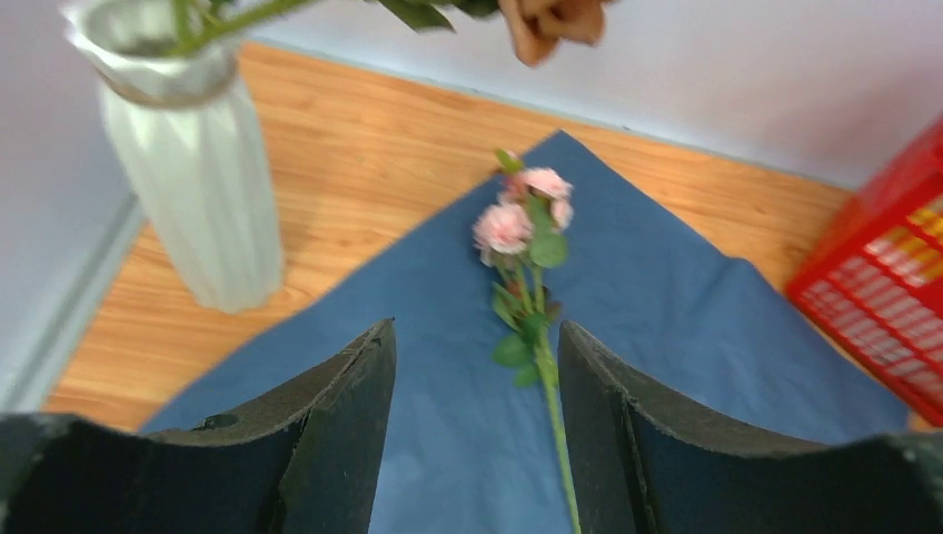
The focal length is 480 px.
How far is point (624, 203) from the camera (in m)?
0.594
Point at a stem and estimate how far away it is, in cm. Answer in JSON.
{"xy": [545, 358], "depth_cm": 44.1}
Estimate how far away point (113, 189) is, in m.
0.439
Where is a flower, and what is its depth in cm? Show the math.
Position in the image: (542, 178)
Edges: (529, 169), (567, 199)
Span in the image = sqrt((567 - 529)**2 + (199 - 169)**2) = 48 px
Physical span ~ 5.1 cm
Depth = focal length * physical span / span in the image = 480 * 5.1 / 48 = 51.0 cm
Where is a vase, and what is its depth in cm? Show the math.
Position in the image: (178, 110)
Edges: (124, 172), (257, 117)
Span in the image = sqrt((257 - 124)**2 + (172 - 117)**2) = 144 px
Physical span ~ 7.8 cm
Depth = focal length * physical span / span in the image = 480 * 7.8 / 144 = 26.0 cm
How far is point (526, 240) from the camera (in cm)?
46.1
